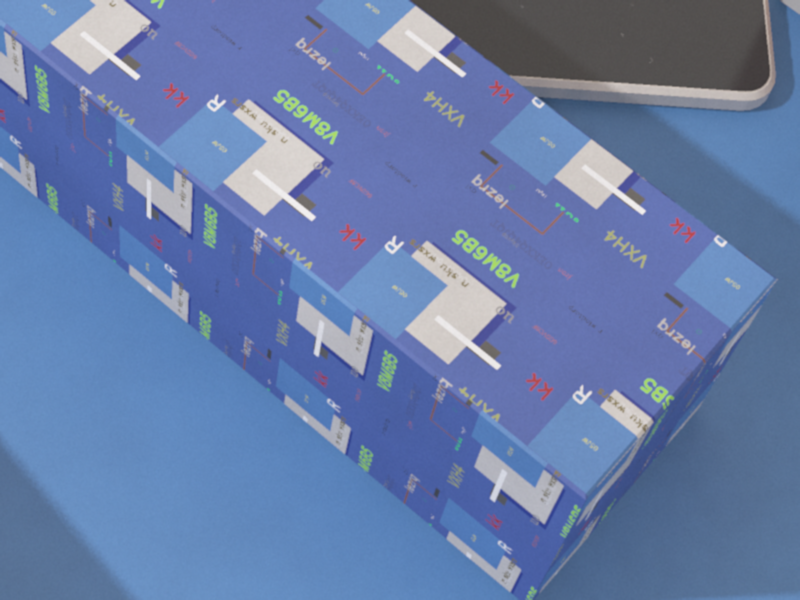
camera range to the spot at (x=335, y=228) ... 42.7cm.
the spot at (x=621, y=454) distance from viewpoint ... 41.0cm.
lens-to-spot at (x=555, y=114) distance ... 44.8cm.
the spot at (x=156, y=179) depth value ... 44.3cm.
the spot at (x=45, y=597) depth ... 45.6cm.
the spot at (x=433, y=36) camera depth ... 45.4cm.
